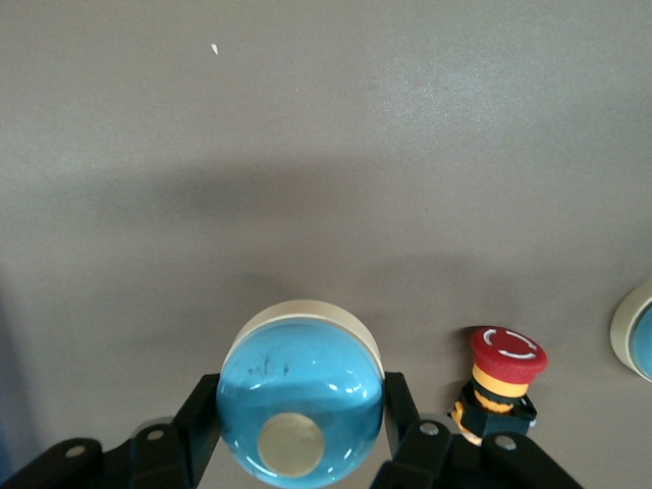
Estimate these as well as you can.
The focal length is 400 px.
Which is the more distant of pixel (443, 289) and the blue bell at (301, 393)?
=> Pixel (443, 289), it's more distant.
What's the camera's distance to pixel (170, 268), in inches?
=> The camera is 9.0 inches from pixel (170, 268).
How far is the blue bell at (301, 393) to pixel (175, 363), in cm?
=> Just about 15.2 centimeters.
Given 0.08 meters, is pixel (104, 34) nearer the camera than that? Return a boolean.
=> False
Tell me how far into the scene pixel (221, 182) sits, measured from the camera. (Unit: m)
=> Its depth is about 0.214 meters.
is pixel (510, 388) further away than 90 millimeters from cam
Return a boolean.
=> True
